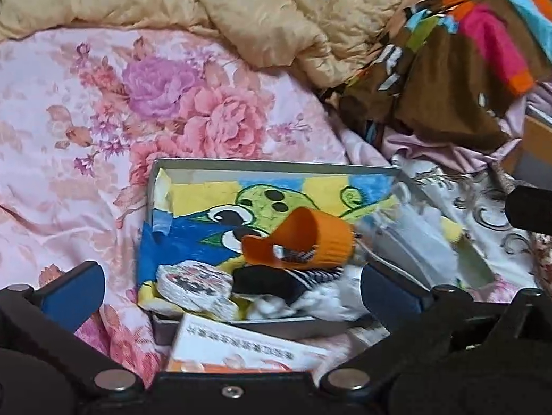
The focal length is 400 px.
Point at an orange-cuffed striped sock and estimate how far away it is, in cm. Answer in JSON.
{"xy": [308, 238], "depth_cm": 29.1}
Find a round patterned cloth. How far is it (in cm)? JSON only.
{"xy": [194, 281], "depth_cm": 30.8}
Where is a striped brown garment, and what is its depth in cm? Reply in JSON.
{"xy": [473, 51], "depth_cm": 54.6}
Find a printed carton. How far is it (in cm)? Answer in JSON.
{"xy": [243, 350], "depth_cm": 24.9}
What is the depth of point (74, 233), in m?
0.340
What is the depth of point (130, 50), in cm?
58.8
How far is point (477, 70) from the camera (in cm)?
54.5
